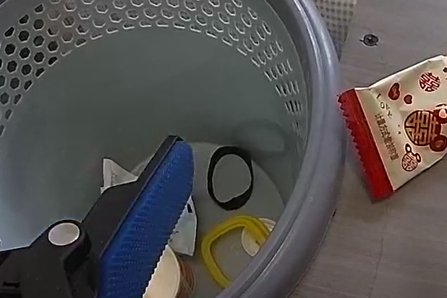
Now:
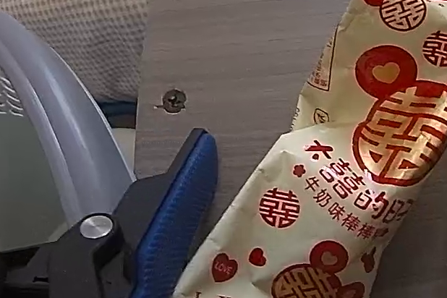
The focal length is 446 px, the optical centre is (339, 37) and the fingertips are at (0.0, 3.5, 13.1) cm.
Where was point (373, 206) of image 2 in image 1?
out of view
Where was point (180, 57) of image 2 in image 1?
[377, 19]
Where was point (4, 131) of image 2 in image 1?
[173, 45]
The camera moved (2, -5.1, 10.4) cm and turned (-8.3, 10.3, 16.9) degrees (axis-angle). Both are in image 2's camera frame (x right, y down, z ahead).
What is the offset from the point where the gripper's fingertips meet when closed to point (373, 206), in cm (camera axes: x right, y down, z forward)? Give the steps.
Match in image 1: out of view, so can't triangulate
Depth ≈ 9.8 cm
Right of the camera ≈ 0.8 cm
Down from the camera ≈ 3.9 cm
Offset = (right, down, depth) - fingertips = (0.8, 3.9, 9.8) - (0.0, 3.5, 13.1) = (0.8, 0.4, -3.3) cm
Between the fingers? maybe
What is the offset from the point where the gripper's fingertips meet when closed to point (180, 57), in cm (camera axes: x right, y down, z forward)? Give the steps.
Match in image 1: (377, 19)
Lens distortion: small
Corrected for the turn = (377, 19) rotated by (8.3, -10.3, -16.9) degrees = (281, -45)
Shift in y = -45 - 57 = -102 px
Pixels from centre = -45 - 37 = -82 px
Depth = (focal length × move down - pixels from centre × move ahead) / shift = (446 × (-5.1) - (-82) × 10.4) / (-102) = (-2274.6 - (-852.8)) / (-102) = -1421.8 / (-102) = 13.9 cm
Right of the camera ≈ -5.2 cm
Down from the camera ≈ 0.7 cm
Offset = (right, down, depth) - fingertips = (-5.2, 0.7, 13.9) - (0.0, 3.5, 13.1) = (-5.2, -2.8, 0.8) cm
Between the fingers? no
